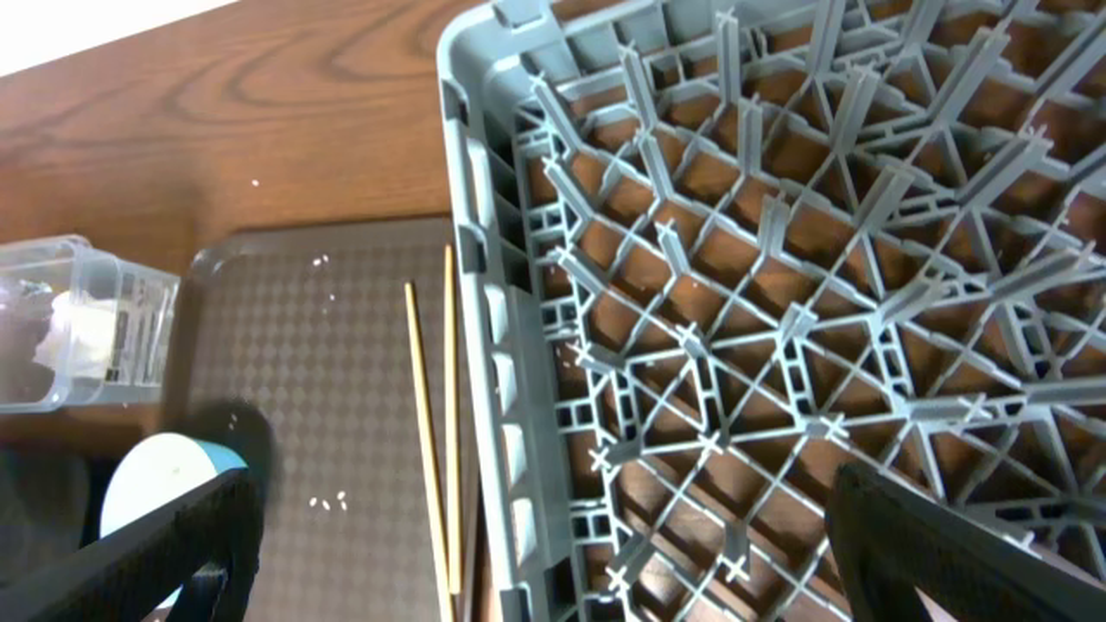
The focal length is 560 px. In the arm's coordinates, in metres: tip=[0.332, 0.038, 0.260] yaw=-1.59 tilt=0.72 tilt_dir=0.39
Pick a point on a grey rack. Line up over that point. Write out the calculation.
Grey rack: pixel (923, 147)
Where the gripper would land: (690, 459)
Gap right in the picture ≈ 0.139 m
Gap up in the picture ≈ 0.175 m
Picture right, in the arm's axes = (cos(yaw), sin(yaw)) = (cos(-1.59), sin(-1.59)) = (-0.019, -1.000)
Picture up, in the arm's axes = (-sin(yaw), cos(yaw)) = (1.000, -0.019)
Move = gap right × picture right + gap up × picture up = 0.139 × (-0.019, -1.000) + 0.175 × (1.000, -0.019) = (0.172, -0.142) m
New position = tip + move = (0.332, 0.038) + (0.172, -0.142) = (0.504, -0.104) m
Length of the move = √(0.172² + (-0.142)²) = 0.223 m
Lined up to begin with (within 0.02 m)? 0.223 ≥ 0.02, so no
